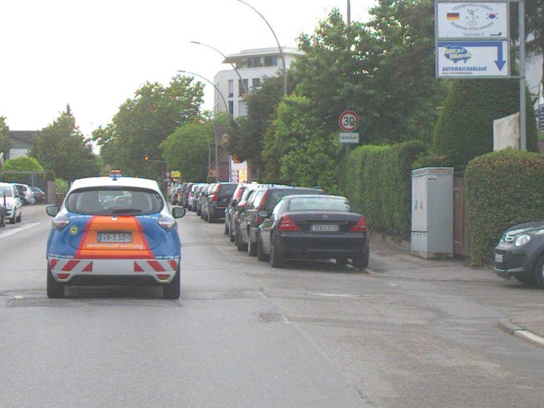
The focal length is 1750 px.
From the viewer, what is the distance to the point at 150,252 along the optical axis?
835 inches

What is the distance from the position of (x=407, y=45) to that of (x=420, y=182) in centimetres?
1197

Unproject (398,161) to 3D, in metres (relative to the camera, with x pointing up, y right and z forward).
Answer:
(1.01, 3.02, 41.78)

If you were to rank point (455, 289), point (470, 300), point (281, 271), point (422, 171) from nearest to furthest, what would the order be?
point (470, 300) < point (455, 289) < point (281, 271) < point (422, 171)

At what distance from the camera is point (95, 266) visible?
21188 millimetres

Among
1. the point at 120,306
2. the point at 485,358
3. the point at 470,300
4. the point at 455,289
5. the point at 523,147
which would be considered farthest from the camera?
the point at 523,147

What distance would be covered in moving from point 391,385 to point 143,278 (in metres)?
8.26

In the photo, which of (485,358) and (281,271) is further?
(281,271)

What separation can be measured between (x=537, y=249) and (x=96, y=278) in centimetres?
791

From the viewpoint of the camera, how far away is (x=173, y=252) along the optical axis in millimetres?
21291

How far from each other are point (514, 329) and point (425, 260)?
547 inches

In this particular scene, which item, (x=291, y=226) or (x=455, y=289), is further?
(x=291, y=226)

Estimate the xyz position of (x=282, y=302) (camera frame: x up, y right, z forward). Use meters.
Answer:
(-1.24, 0.13, 22.05)

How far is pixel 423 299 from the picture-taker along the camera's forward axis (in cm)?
2396

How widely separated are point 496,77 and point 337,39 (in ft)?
68.0

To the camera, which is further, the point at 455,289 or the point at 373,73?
the point at 373,73

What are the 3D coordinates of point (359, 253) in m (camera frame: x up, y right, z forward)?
(-0.85, 1.51, 30.20)

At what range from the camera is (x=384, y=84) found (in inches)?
1977

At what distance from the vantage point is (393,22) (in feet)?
168

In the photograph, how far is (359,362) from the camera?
14.9 meters

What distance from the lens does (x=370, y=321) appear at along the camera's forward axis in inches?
776

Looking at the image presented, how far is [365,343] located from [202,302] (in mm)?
5686

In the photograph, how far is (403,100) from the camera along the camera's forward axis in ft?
168
